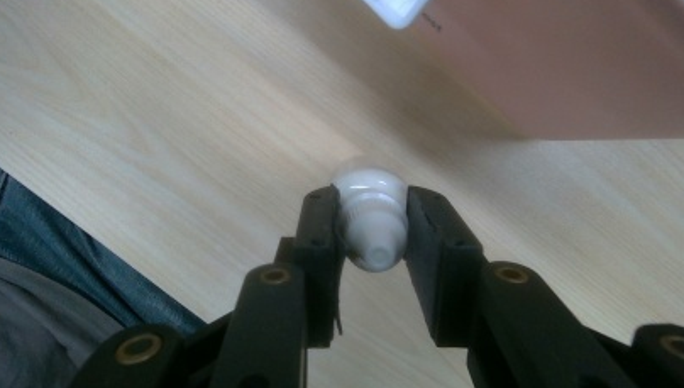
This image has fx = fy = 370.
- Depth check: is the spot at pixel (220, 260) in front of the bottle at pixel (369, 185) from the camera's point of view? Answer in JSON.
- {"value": false}
